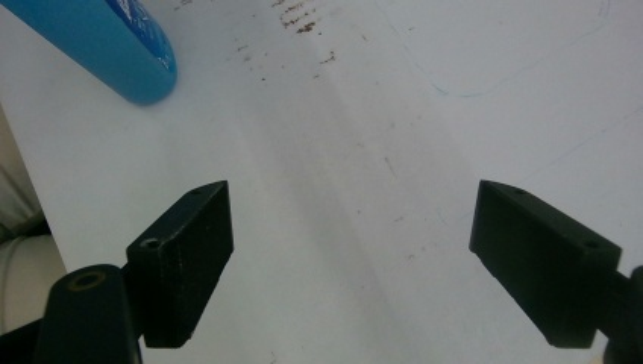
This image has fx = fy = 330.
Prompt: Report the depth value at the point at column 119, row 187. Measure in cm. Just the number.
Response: 24.0

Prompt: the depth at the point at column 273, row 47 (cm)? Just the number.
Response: 26.1

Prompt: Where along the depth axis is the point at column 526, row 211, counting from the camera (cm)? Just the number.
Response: 7.9

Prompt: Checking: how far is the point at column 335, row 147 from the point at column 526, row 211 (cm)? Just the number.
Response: 17.3

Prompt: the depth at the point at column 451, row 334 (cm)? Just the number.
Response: 21.9

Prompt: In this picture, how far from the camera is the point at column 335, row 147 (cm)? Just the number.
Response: 24.5

